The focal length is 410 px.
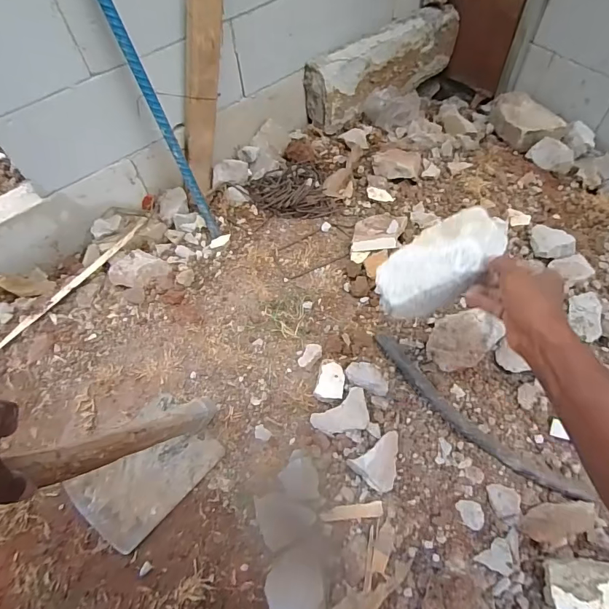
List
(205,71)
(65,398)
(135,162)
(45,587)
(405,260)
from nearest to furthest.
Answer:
(405,260), (45,587), (65,398), (205,71), (135,162)

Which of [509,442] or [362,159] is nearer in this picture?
[509,442]

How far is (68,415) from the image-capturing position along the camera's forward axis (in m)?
0.858

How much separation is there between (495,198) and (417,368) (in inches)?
22.11

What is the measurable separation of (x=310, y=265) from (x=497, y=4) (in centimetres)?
111.1

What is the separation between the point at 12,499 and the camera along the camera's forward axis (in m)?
0.335

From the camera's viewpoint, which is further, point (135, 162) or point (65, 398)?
point (135, 162)

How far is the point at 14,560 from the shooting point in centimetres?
72.3

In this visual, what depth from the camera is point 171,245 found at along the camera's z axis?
110.8 cm

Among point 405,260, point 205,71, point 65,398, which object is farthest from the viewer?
point 205,71

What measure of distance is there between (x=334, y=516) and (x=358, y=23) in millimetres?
1380

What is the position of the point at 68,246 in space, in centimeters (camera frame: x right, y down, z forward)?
(-65.6, -16.1, 114.3)

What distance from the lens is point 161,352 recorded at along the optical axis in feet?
2.971

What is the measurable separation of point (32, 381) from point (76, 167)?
52.3 centimetres

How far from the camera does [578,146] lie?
4.219ft

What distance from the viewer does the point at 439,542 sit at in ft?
2.256

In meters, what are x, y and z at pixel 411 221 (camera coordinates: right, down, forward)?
(0.278, -0.217, 1.072)

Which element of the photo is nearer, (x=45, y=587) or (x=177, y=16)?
(x=45, y=587)

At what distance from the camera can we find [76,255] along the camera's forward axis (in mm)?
1137

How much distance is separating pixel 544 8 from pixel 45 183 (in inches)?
57.68

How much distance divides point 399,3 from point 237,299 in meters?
1.152

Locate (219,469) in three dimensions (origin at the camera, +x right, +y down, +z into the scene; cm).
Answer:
(-16.3, 31.7, 79.2)

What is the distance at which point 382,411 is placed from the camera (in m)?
0.837
